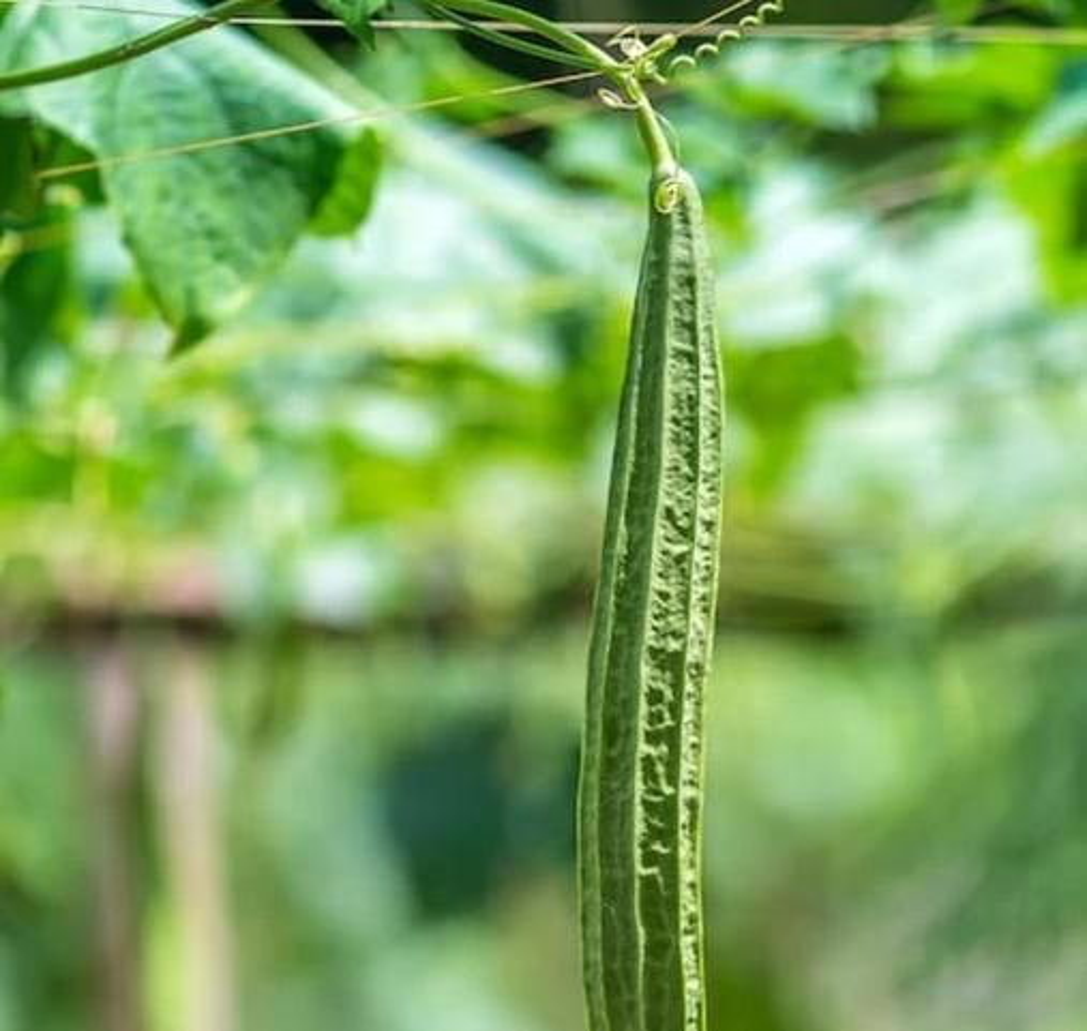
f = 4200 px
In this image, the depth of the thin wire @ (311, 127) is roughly 160cm.
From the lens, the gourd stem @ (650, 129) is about 141cm away.
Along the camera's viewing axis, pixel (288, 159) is 184cm out.
